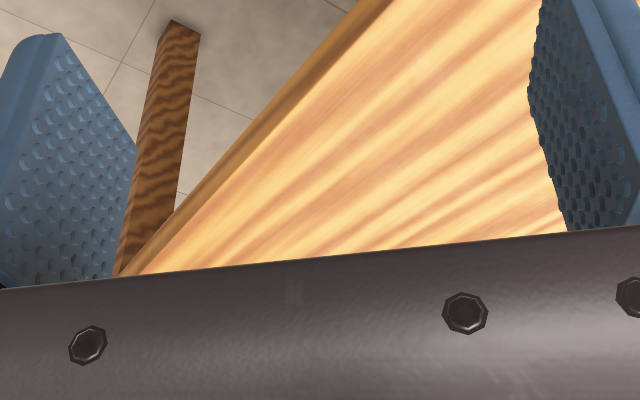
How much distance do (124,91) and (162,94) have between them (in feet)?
1.267

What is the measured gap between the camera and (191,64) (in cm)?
137.9

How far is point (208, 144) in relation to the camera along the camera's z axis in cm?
179.4

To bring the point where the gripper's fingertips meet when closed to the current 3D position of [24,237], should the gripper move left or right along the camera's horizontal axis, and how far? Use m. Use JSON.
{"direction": "left", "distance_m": 0.048}

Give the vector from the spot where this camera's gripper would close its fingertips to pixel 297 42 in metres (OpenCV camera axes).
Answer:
(-0.054, -0.367, 1.352)

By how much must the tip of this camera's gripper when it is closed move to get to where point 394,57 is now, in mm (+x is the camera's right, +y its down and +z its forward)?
(70, -101, 411)

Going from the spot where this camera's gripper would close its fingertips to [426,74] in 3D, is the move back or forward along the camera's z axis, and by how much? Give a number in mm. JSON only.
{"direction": "forward", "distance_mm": 429}

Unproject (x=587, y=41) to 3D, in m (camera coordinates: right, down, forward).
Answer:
(0.042, -0.025, 0.092)

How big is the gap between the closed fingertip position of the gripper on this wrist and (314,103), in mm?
463

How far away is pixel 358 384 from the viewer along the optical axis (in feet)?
0.199

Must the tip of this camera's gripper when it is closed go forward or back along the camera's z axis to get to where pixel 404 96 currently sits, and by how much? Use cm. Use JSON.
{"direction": "forward", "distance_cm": 45.2}

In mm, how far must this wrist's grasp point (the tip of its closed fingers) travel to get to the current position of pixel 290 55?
1429

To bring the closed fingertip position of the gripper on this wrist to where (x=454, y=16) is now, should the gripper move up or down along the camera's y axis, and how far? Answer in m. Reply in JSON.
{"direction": "up", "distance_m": 0.128}

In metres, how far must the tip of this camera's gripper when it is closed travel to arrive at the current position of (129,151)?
0.050

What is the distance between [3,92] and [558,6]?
0.102m

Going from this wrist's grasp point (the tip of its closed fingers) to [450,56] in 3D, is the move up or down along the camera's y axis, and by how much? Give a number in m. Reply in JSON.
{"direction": "up", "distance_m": 0.102}

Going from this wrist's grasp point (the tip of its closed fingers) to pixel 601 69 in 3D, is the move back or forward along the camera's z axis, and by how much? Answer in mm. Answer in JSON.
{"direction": "back", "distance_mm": 40}

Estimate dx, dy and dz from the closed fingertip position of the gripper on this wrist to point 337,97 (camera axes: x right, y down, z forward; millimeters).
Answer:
(20, -72, 452)

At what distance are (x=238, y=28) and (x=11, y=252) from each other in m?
1.420

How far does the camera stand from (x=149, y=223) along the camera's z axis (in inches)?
43.44
